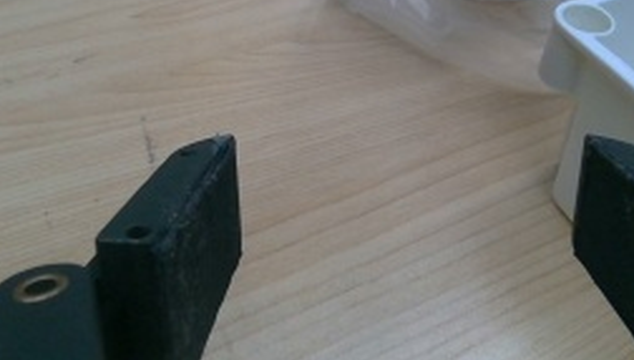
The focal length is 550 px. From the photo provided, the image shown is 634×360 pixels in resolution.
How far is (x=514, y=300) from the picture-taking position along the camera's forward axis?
19.3cm

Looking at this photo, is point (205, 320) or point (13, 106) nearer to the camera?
point (205, 320)

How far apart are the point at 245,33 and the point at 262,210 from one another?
4.55 inches

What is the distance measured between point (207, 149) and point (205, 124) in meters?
0.160

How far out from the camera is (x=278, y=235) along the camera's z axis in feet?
0.701

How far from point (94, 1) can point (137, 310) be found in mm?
287

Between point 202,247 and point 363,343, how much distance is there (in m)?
0.117

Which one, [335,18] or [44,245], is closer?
[44,245]

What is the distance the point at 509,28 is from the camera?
23.0 centimetres

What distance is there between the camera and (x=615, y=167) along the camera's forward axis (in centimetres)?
8.6

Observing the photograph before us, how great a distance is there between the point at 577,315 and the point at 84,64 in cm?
25.0

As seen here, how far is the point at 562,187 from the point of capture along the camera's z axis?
0.208 meters

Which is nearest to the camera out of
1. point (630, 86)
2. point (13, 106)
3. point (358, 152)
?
point (630, 86)

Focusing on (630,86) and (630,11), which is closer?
(630,86)

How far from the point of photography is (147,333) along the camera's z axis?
7.3cm

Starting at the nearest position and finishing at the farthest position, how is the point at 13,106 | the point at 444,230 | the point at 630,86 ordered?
1. the point at 630,86
2. the point at 444,230
3. the point at 13,106

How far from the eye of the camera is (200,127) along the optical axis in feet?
0.819

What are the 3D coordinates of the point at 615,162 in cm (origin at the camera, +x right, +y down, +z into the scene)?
(4.9, -0.3, 8.6)

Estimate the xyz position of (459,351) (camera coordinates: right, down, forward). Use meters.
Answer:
(0.048, 0.057, 0.183)

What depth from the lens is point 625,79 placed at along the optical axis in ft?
0.486

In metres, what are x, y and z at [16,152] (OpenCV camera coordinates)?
(-0.130, -0.012, 0.244)

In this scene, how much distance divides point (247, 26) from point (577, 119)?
18.2 cm

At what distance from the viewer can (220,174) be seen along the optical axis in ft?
0.294
